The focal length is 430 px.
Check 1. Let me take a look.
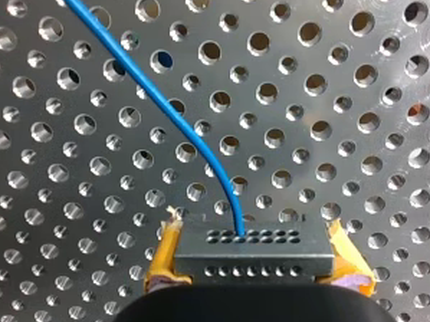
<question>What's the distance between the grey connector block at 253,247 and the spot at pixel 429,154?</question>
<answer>approximately 4.5 inches</answer>
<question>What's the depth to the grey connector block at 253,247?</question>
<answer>approximately 4.5 inches</answer>
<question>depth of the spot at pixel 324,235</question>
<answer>approximately 4.6 inches</answer>
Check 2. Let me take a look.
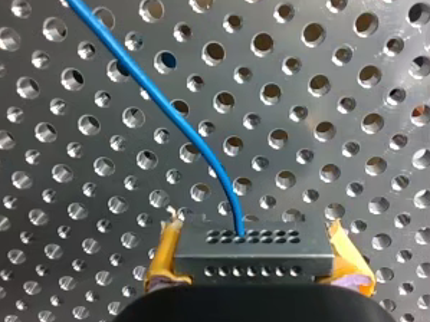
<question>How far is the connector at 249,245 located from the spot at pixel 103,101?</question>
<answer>approximately 4.2 inches</answer>
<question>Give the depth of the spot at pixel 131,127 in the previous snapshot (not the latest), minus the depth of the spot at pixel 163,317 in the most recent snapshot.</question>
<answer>4.5 inches</answer>
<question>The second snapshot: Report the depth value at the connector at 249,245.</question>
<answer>approximately 4.5 inches</answer>
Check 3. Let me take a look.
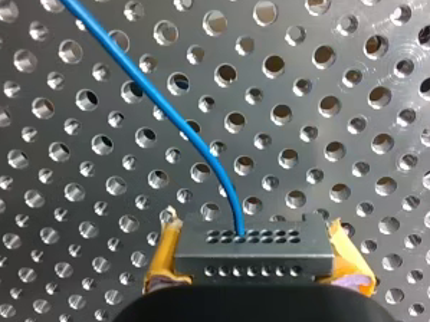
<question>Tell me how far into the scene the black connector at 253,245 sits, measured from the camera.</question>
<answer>approximately 4.5 inches</answer>
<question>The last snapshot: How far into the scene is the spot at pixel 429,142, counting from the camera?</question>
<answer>approximately 7.1 inches</answer>
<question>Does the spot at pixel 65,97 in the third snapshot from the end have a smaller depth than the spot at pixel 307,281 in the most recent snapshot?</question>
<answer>no</answer>
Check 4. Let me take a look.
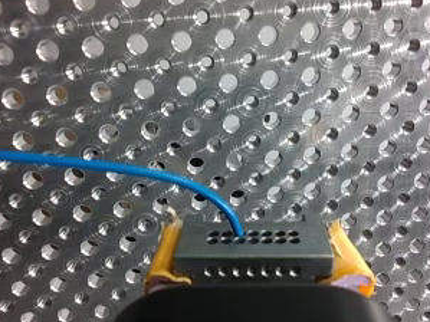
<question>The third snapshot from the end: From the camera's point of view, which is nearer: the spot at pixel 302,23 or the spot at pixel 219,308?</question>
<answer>the spot at pixel 219,308</answer>
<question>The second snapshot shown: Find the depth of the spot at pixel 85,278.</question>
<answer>approximately 9.0 inches</answer>
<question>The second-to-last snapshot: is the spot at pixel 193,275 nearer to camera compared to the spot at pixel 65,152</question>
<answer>yes</answer>
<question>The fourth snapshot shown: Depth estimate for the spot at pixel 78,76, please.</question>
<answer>approximately 8.2 inches</answer>
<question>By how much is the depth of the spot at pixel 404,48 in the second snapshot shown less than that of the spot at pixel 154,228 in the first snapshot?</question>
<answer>1.7 inches</answer>
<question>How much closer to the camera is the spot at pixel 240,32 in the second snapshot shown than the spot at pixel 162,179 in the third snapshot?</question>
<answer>1.3 inches</answer>
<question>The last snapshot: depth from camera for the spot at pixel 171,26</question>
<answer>approximately 8.0 inches</answer>
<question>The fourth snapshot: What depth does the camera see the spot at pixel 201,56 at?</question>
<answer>approximately 8.2 inches</answer>
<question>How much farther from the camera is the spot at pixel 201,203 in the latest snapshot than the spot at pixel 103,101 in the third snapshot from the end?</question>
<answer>1.5 inches</answer>
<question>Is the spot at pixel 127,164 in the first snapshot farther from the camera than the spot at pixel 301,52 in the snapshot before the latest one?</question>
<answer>yes</answer>
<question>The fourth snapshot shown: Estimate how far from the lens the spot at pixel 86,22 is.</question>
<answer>approximately 7.9 inches</answer>
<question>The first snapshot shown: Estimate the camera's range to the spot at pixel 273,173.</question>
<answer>approximately 7.7 inches</answer>
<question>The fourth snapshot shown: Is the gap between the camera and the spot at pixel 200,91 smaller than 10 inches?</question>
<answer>yes</answer>
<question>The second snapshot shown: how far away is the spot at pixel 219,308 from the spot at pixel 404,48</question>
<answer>approximately 5.4 inches</answer>
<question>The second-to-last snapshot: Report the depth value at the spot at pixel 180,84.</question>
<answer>approximately 7.5 inches</answer>
